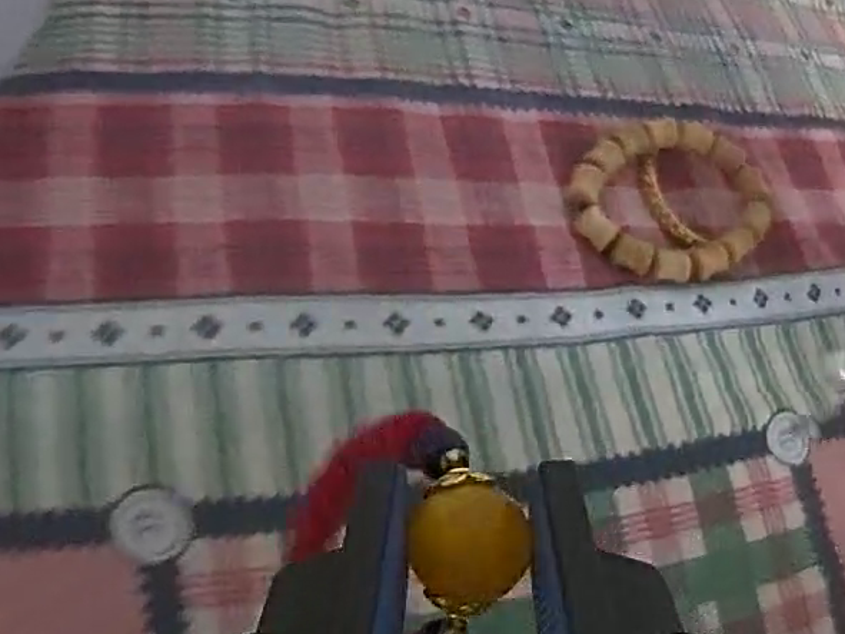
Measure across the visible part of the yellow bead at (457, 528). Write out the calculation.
Physical span ≈ 1.7 cm
Endpoints: (430, 491), (505, 594)
Span in the image = √((505 − 430)² + (594 − 491)²) = 127 px
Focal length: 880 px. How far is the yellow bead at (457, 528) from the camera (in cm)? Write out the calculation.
Distance = focal length × physical span / span in the image = 880 × 1.7 / 127 = 11.8 cm
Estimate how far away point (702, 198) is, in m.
0.390
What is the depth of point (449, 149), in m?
0.350
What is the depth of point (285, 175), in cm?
31.7
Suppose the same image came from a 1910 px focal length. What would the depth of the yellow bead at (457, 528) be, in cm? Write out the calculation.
Distance = focal length × physical span / span in the image = 1910 × 1.7 / 127 = 25.6 cm
